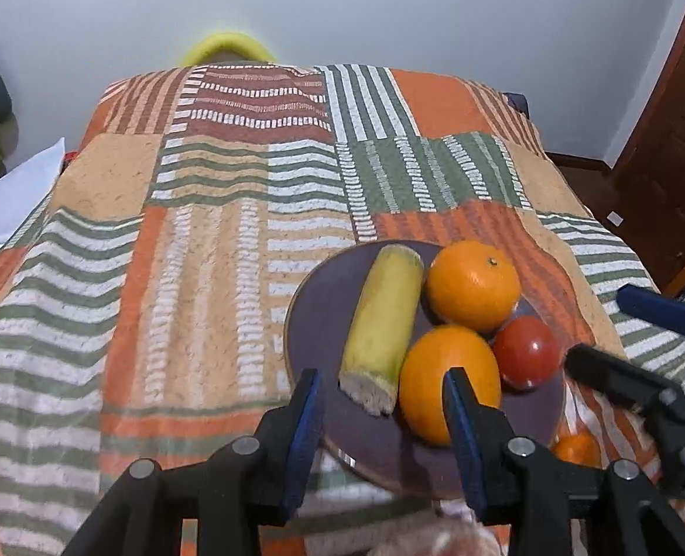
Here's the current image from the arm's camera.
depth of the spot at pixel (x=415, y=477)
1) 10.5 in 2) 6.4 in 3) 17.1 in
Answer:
2
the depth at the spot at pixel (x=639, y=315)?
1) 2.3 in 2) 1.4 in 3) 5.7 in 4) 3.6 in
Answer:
3
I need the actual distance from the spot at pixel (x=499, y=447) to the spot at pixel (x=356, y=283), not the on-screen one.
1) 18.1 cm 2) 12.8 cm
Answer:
1
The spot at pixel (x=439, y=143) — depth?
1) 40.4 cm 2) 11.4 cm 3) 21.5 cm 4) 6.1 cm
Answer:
1
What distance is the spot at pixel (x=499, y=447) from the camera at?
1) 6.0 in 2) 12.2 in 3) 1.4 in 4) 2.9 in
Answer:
4
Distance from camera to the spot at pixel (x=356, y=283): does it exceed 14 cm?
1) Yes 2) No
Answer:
1
